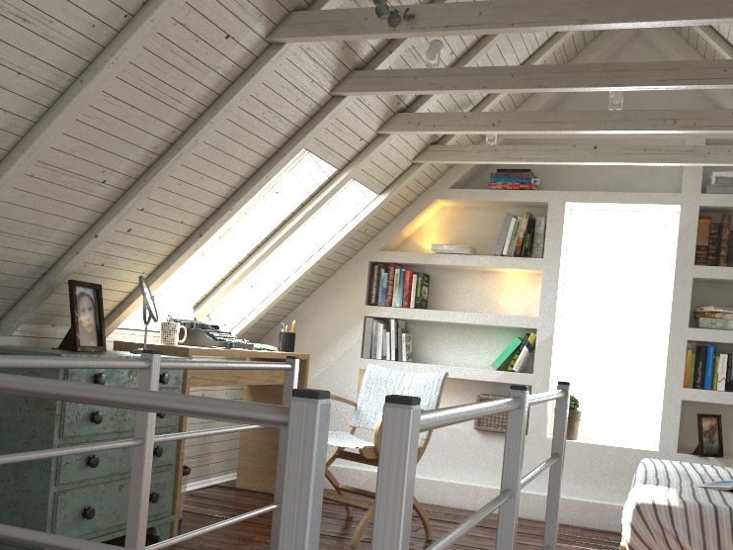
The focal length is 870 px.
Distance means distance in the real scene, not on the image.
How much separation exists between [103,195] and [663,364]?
323cm

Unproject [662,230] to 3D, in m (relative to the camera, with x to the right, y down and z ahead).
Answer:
(1.68, -0.24, 5.04)

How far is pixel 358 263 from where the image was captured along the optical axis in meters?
5.30

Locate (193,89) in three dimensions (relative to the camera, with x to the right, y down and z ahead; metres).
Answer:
(-0.58, -0.62, 2.97)

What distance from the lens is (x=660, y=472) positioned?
3582mm

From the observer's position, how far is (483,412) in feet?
4.09

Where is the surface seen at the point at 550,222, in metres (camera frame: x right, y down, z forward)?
(1.03, -0.29, 4.96)

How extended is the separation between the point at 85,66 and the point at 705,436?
11.7 feet

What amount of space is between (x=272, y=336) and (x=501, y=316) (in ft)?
4.74

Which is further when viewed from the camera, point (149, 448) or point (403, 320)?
point (403, 320)

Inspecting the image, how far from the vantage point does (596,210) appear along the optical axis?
5.08 metres

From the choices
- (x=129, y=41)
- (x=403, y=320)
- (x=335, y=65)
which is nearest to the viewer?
(x=129, y=41)

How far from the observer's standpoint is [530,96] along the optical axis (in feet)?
16.6

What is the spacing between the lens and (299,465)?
0.84m

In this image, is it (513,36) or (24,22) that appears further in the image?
(513,36)

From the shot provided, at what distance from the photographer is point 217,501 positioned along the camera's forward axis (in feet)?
14.6

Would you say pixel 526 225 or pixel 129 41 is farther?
pixel 526 225

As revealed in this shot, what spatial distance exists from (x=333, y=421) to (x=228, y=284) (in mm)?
1322

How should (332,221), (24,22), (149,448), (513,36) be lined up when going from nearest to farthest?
1. (149,448)
2. (24,22)
3. (513,36)
4. (332,221)

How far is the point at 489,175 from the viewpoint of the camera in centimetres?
531

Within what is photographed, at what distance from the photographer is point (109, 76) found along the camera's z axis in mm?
2584

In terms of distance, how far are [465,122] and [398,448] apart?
3264mm

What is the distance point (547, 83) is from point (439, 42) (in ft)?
1.56
